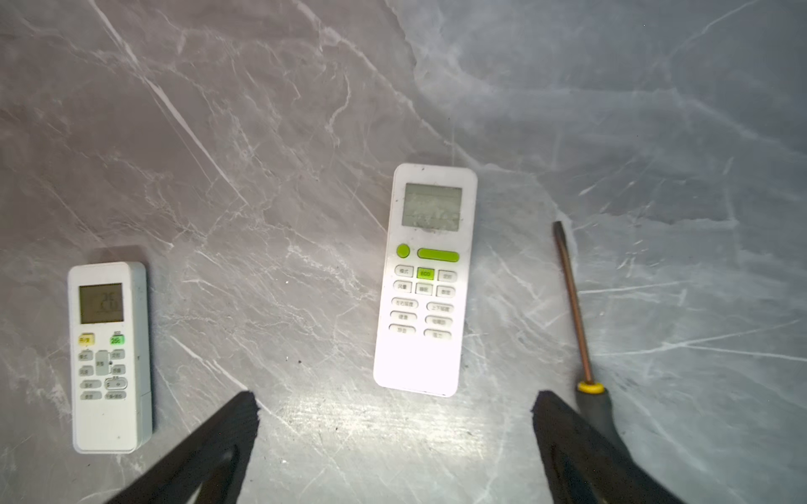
Side offset from my fingertips to the remote control at (424, 287) (m)? Reply in plain English. Answer: Maybe 0.022 m right.
distance from fingertips to the black-and-yellow screwdriver (m)? Reply in plain English. Answer: Around 0.148 m to the black-and-yellow screwdriver.
Estimate how far from the lens the remote control at (424, 287) is. (in m) Reply in plain English. Answer: Its depth is about 0.187 m.
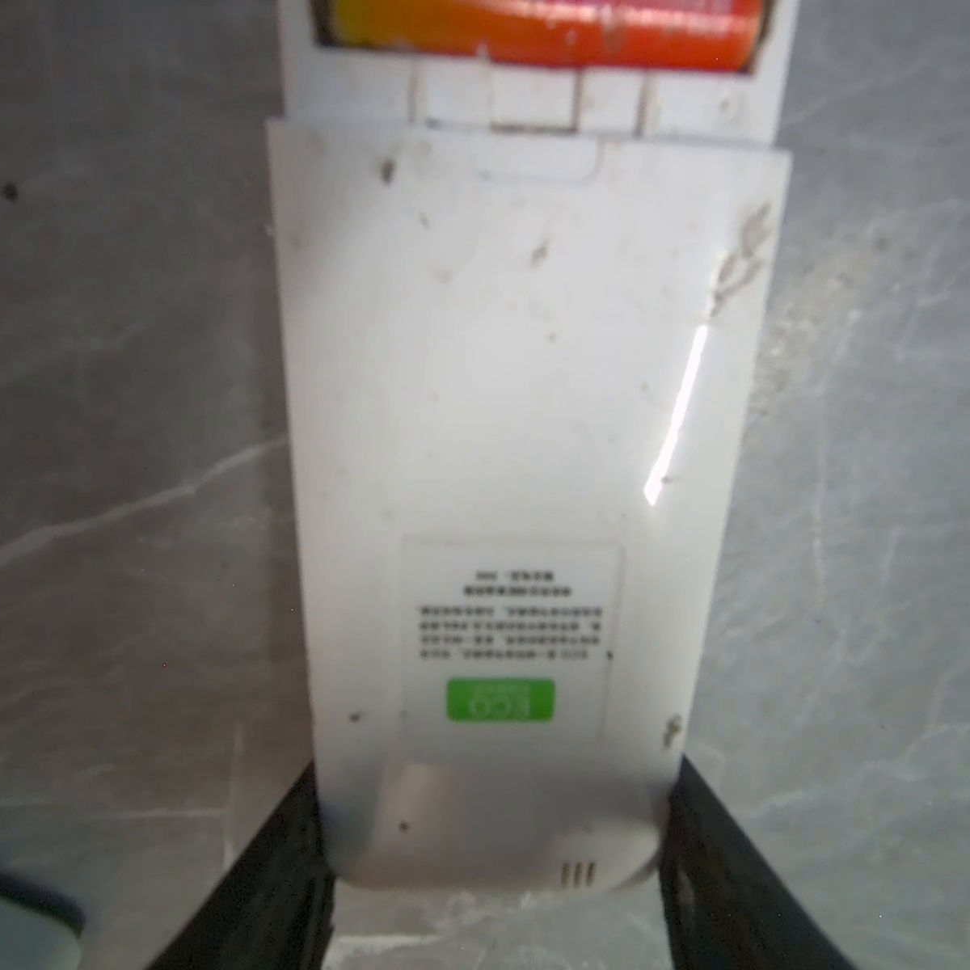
Side offset from my fingertips to the red-orange battery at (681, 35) (m)? Reply in plain English. Answer: Maybe 0.019 m right.
Estimate how far from the lens the red-orange battery is. (in m) Reply in plain English. Answer: Its depth is about 0.054 m.
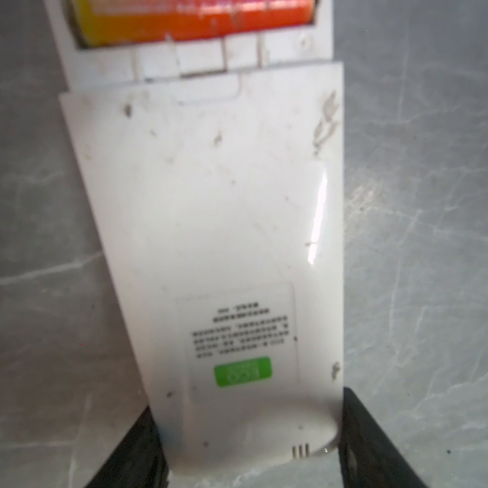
Side offset from my fingertips to the red-orange battery (m)? Reply in plain English. Answer: Maybe 0.026 m left.
Estimate how far from the lens the red-orange battery is. (in m) Reply in plain English. Answer: Its depth is about 0.052 m.
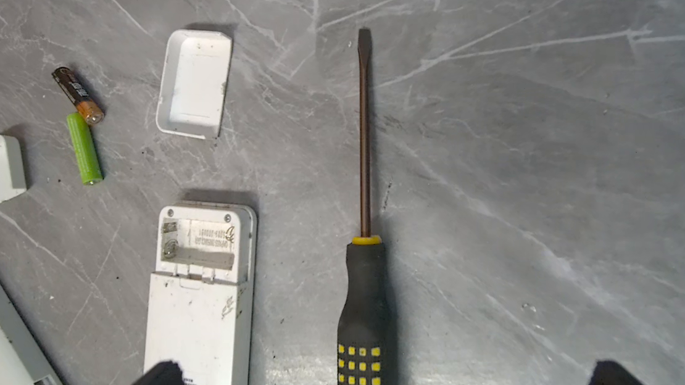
Side offset from my fingertips to the green battery (m)? Reply in plain English. Answer: Maybe 0.184 m left.
Estimate how far from the lens the screwdriver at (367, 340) is. (in m) Reply in plain English. Answer: Its depth is about 0.178 m.
